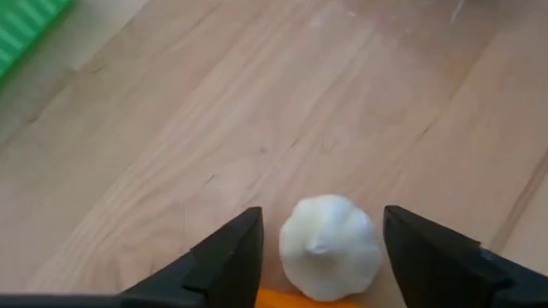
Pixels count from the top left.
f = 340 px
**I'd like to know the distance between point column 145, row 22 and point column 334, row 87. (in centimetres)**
9.1

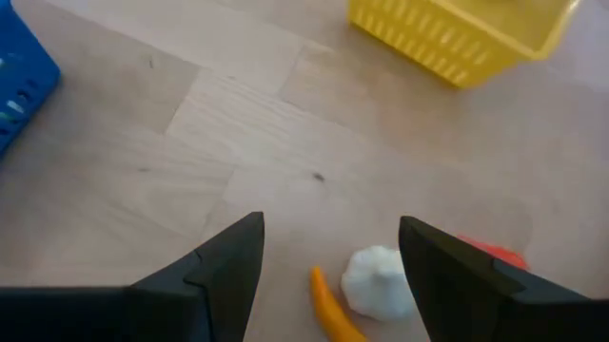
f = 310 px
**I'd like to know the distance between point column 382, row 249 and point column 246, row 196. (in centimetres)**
7.9

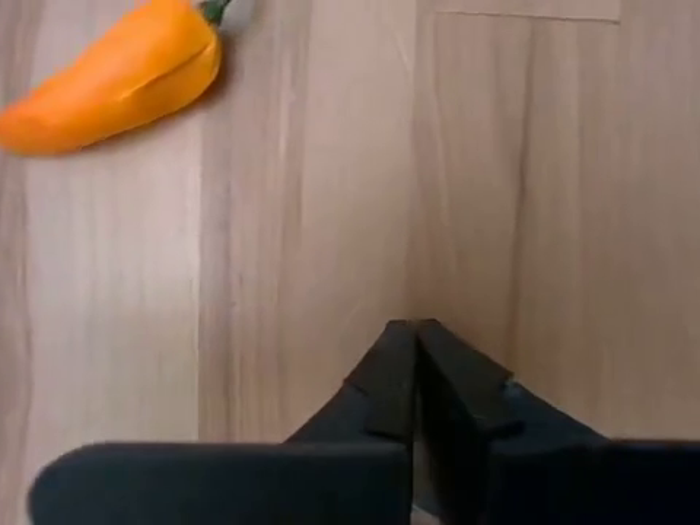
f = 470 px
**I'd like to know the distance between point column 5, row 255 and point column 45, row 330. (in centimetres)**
1.8

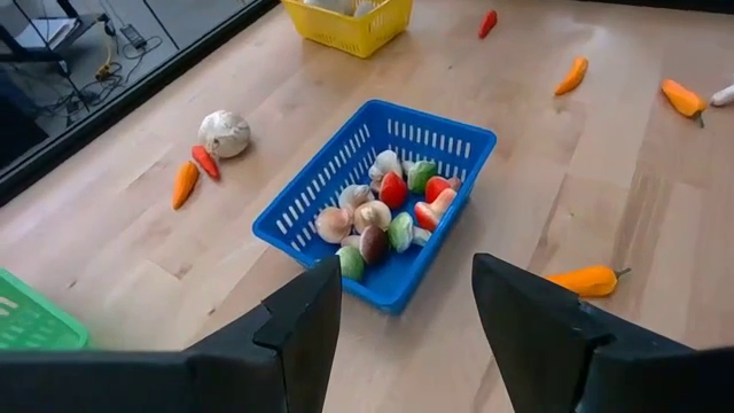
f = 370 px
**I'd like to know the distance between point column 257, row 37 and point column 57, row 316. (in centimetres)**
44.9

